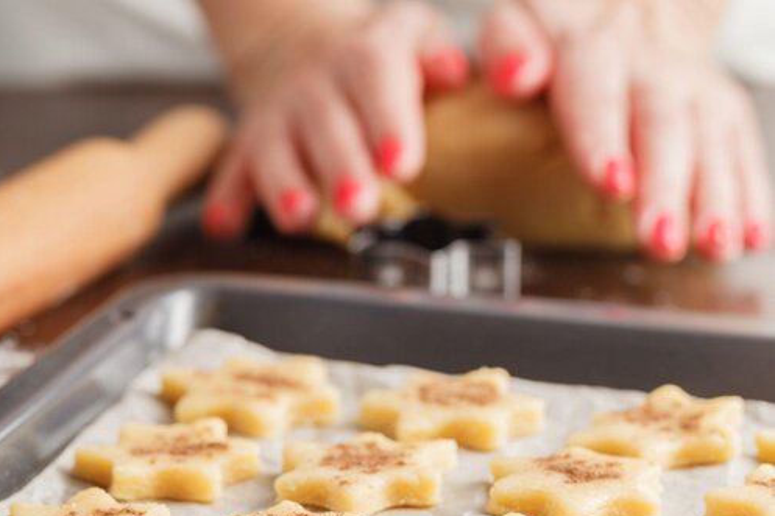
Operator: From where this photo was taken, how far away is the metal star cookie cutter? Round it. Answer in a sentence.
Robot: The camera depth at the metal star cookie cutter is 94 cm.
Operator: How far off is the star-shaped cookie seen at (170,462) from whoever took this picture? Round it. Answer in a sentence.
Robot: Seen from the camera, the star-shaped cookie seen at (170,462) lies at a depth of 73 cm.
Operator: distance between the raw cookie dough seen at (454,410) and the star-shaped cookie seen at (170,462)? Round it. Answer in a sentence.
Robot: The straight-line distance between the raw cookie dough seen at (454,410) and the star-shaped cookie seen at (170,462) is 9 cm.
Operator: Distance of the raw cookie dough seen at (454,410) from the lens? Round it. Answer in a sentence.
Robot: The camera depth at the raw cookie dough seen at (454,410) is 77 cm.
Operator: Distance of the spot at pixel (608,214) from the lens? Round it. Answer in a sentence.
Robot: The distance from the camera to the spot at pixel (608,214) comes out to 99 cm.
Operator: Could you estimate how far the spot at pixel (598,392) is from the camera? Round it. Answer in a sentence.
Robot: By my estimate, the spot at pixel (598,392) is 80 cm from the camera.
